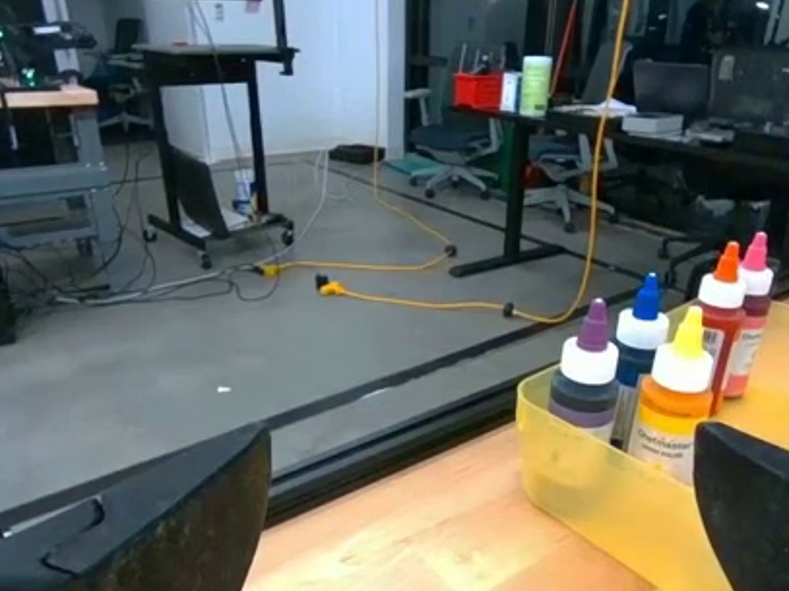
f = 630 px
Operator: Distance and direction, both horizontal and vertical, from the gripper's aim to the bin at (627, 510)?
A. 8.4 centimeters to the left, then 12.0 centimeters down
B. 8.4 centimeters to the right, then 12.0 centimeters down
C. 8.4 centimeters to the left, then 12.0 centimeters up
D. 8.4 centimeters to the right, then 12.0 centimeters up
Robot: B
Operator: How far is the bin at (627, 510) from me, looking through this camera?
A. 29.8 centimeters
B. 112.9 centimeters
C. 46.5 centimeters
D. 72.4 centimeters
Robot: A
